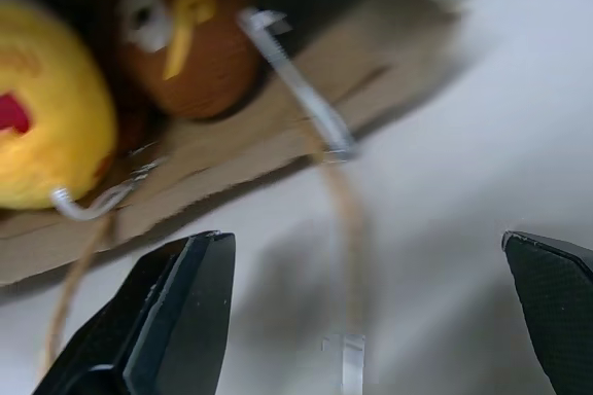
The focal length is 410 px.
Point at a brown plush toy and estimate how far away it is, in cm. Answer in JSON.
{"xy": [183, 47], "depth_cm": 13.2}
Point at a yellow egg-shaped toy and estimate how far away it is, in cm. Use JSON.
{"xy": [58, 122], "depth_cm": 12.1}
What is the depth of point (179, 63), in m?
0.133
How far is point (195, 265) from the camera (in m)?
0.073
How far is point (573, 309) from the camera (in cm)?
7.3
